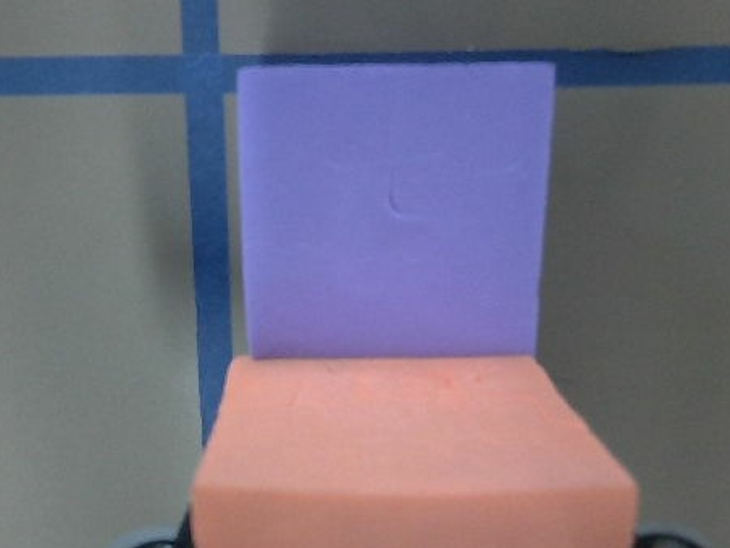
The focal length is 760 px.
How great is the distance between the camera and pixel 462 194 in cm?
15.2

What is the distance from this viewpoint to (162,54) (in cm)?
19.9

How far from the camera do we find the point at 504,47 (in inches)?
7.93

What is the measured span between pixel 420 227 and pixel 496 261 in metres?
0.017

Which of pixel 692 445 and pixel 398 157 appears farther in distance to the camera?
pixel 692 445

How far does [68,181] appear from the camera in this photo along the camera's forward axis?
0.204 m

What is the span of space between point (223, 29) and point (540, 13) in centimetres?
8.3

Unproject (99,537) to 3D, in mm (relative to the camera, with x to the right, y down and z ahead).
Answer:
(-80, 79, 223)

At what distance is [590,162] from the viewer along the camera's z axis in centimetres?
20.8

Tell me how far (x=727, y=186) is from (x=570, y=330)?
0.057m

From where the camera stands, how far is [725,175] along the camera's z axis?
0.689 feet

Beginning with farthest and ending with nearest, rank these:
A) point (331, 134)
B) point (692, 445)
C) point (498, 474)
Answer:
point (692, 445), point (331, 134), point (498, 474)

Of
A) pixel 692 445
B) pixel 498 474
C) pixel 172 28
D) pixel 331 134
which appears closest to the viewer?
pixel 498 474

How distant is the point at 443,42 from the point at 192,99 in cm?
6.8

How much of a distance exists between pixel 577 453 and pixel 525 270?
0.050 meters

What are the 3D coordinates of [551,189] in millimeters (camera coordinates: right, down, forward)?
(51, -23, 209)

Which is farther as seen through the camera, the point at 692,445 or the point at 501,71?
the point at 692,445

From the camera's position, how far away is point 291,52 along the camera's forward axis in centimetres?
20.0

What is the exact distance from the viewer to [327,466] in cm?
10.8

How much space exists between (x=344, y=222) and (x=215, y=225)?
67 mm

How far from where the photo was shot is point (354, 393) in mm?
135

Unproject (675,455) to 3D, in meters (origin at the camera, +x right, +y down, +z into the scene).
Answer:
(0.092, 0.053, 0.224)

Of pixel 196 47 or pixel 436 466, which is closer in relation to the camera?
pixel 436 466
